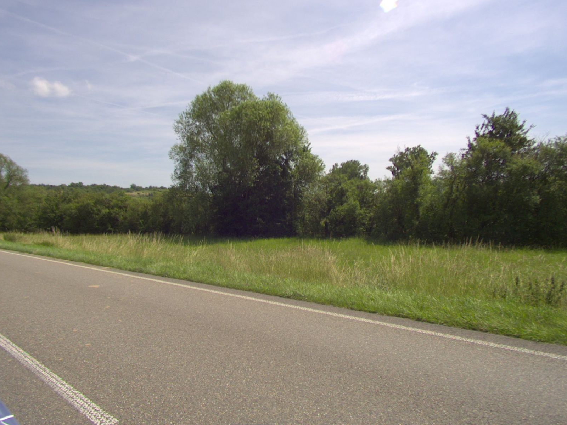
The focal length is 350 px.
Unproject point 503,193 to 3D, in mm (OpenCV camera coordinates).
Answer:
(14505, -1211, 24555)

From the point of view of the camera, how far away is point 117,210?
47.8 metres

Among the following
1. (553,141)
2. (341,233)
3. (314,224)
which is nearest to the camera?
(553,141)

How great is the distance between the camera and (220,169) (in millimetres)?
37048

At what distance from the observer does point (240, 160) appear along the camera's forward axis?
94.2ft

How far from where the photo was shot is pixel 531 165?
884 inches

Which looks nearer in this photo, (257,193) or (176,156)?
(257,193)

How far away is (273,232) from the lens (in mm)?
33656

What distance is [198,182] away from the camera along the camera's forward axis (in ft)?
127

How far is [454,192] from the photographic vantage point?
25.5 m

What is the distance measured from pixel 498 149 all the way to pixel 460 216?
481 cm

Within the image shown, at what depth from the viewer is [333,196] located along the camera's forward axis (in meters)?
31.5

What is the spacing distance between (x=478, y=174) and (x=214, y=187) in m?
23.0

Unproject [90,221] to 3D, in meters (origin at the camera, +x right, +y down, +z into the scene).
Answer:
(-26.62, 1.20, 47.07)

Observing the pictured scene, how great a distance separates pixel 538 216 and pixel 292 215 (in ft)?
59.5

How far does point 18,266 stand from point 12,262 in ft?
5.81

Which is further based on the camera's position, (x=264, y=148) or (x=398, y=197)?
(x=264, y=148)

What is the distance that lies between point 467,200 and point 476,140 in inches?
167

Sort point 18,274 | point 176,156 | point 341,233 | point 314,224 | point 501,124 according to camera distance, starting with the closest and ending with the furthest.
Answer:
1. point 18,274
2. point 501,124
3. point 341,233
4. point 314,224
5. point 176,156

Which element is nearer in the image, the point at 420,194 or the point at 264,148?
the point at 420,194

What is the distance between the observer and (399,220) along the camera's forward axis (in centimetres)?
2779

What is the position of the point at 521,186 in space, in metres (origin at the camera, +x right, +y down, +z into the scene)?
(14.56, -1.58, 22.87)

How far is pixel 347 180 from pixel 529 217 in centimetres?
1351
